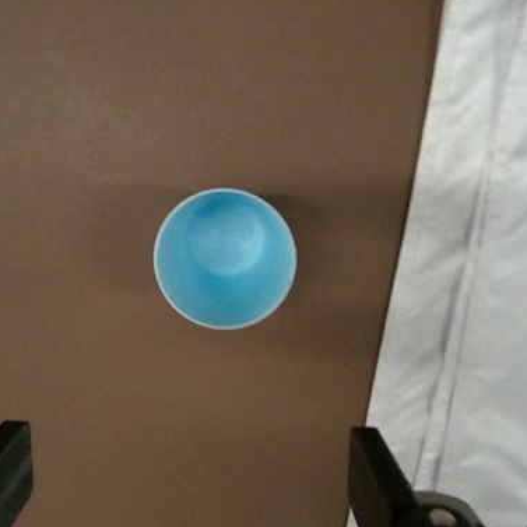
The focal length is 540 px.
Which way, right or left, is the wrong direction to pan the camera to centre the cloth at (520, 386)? left
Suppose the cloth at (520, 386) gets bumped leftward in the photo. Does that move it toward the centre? yes
